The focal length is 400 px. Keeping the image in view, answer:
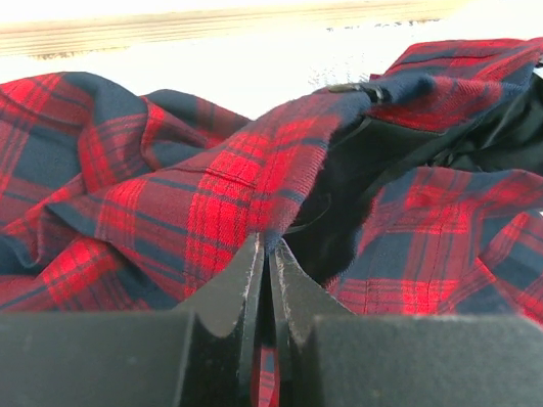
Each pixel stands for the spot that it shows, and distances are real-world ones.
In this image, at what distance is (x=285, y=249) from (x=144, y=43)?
0.255m

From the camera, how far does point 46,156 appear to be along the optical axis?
268 mm

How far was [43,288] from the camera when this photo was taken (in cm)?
21.9

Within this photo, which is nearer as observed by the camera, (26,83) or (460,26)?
(26,83)

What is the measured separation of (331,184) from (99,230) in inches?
5.02

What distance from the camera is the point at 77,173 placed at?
0.273 meters

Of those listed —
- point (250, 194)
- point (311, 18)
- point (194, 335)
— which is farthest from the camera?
point (311, 18)

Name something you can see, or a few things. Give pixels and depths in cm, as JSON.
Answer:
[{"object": "cloth", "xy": [186, 204], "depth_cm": 16.4}]

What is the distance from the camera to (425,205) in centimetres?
29.0

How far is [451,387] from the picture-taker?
0.030 metres

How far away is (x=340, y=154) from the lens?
0.200 meters

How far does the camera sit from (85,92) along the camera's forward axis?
0.255 meters

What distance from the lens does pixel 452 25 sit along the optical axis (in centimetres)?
43.7

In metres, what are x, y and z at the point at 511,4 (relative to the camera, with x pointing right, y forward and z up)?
(0.209, 0.342, 0.173)

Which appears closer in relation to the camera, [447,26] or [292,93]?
[292,93]

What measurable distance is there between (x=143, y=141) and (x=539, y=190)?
28.4 cm

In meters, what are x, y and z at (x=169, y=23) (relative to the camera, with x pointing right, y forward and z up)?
(-0.076, 0.292, 0.133)

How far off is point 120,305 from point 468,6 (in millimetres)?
440
